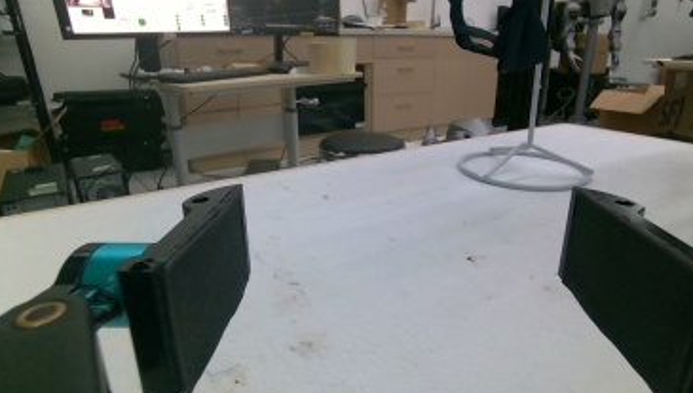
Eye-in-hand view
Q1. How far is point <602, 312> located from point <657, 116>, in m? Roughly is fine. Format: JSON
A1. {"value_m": 2.44}

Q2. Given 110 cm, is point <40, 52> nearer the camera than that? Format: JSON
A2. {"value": false}

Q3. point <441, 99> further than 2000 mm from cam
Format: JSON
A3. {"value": true}

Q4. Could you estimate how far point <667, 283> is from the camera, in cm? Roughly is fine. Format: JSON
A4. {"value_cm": 6}

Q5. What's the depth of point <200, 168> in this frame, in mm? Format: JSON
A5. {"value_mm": 2602}

